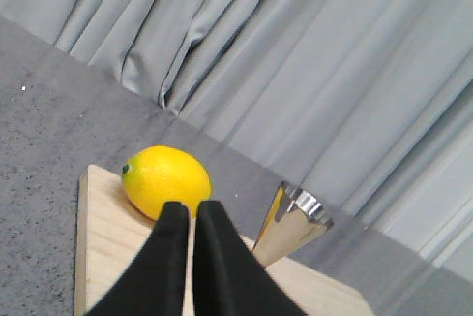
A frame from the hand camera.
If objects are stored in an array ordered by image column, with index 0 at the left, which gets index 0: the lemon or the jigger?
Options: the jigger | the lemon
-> the lemon
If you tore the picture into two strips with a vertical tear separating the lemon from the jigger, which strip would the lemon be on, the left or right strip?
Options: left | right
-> left
